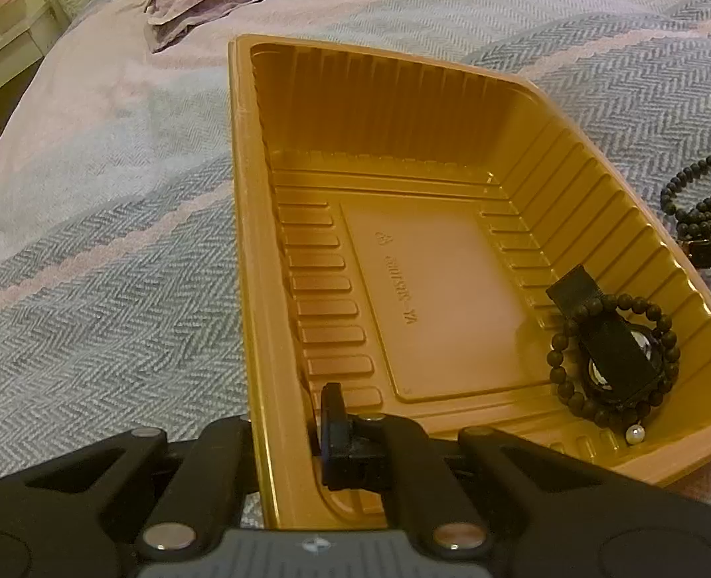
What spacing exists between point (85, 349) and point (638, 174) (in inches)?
16.40

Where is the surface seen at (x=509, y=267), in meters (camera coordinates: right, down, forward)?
(0.087, -0.012, 0.269)

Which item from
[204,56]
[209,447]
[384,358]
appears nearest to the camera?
[209,447]

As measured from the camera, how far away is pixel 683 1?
1.313 ft

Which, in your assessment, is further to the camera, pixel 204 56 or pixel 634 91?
pixel 204 56

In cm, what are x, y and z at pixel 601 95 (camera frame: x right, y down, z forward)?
(19.3, -14.7, 32.9)

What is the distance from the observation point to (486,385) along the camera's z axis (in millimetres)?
213

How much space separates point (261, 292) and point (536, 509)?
101 mm

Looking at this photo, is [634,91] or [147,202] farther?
[147,202]

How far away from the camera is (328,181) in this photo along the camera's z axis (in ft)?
0.926

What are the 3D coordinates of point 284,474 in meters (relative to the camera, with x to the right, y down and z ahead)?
(-0.016, 0.042, 0.106)

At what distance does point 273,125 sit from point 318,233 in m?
0.077

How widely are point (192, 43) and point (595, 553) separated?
0.767 metres

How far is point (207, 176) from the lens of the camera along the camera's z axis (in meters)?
0.413

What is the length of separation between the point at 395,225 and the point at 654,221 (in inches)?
5.56

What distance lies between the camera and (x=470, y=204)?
299 millimetres

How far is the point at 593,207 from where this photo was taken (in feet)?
0.828

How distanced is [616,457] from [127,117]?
0.600 meters

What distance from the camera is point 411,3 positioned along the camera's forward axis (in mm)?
509

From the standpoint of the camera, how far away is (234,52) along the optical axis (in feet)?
0.780

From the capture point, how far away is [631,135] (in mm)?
304

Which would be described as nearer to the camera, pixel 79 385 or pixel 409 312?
pixel 409 312

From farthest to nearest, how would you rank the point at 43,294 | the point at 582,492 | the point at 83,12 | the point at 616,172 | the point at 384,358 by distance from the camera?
the point at 83,12 → the point at 43,294 → the point at 616,172 → the point at 384,358 → the point at 582,492
